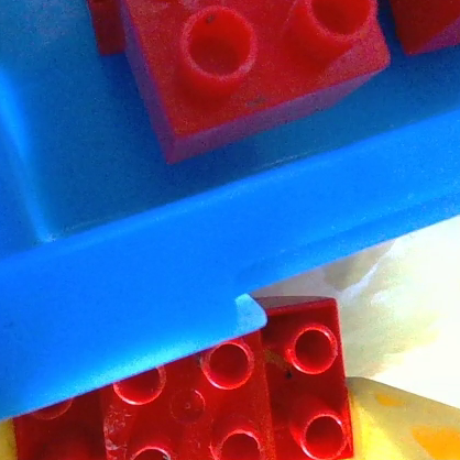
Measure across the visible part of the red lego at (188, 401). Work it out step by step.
Actual size ≈ 6.3 cm
Edges: (17, 436), (344, 371)
Size in pixels = √((344 − 17)² + (436 − 371)²) = 333 px
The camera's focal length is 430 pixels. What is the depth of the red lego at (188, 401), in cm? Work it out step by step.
Distance = focal length × actual size ÷ size in pixels = 430 × 6.3 ÷ 333 = 8.1 cm
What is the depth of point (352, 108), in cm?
10.3
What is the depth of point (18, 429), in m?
0.08
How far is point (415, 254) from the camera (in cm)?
10.6
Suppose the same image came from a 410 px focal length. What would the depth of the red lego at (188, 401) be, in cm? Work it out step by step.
Distance = focal length × actual size ÷ size in pixels = 410 × 6.3 ÷ 333 = 7.8 cm
